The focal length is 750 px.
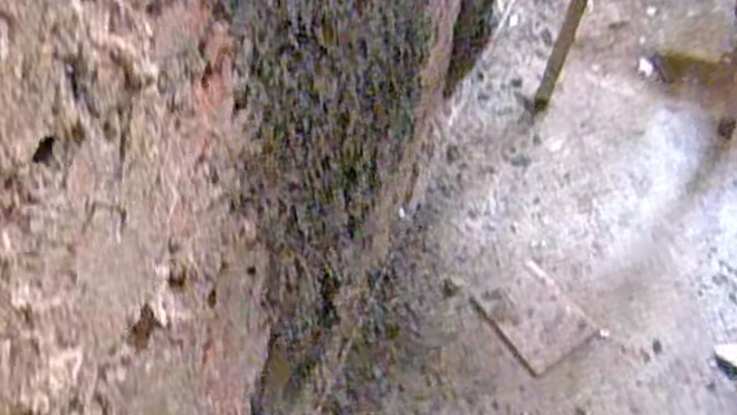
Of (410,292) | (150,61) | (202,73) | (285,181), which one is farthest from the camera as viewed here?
(410,292)

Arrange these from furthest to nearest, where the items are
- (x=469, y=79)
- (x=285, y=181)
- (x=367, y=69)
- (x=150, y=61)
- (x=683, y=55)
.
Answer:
(x=683, y=55) → (x=469, y=79) → (x=367, y=69) → (x=285, y=181) → (x=150, y=61)

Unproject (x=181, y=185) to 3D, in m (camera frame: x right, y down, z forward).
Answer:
(-0.160, -0.019, 0.647)

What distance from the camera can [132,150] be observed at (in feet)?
1.73

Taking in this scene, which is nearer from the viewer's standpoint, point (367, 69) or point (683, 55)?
point (367, 69)

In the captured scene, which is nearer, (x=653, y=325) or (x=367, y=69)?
(x=367, y=69)

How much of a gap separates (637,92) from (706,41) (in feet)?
1.01

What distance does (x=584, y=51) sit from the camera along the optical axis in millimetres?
2247

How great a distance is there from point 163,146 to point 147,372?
0.782 ft

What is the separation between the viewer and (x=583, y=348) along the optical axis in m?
1.58

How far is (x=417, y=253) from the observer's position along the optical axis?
1.72 meters

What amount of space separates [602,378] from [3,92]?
1.40 metres

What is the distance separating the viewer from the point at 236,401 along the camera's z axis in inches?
39.99

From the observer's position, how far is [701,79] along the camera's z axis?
2151 mm

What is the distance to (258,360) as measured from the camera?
3.434 feet

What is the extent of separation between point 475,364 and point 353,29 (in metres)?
0.85

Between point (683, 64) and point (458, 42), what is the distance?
0.81m

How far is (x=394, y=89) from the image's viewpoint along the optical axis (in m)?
1.28

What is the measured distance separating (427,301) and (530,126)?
0.59 meters

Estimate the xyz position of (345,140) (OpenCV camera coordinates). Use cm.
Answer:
(-3.3, -9.7, 108.8)

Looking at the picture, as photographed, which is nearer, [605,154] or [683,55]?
[605,154]

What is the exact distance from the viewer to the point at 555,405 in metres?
1.50

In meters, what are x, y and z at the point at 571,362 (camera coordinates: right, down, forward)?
(0.419, 0.320, 1.561)
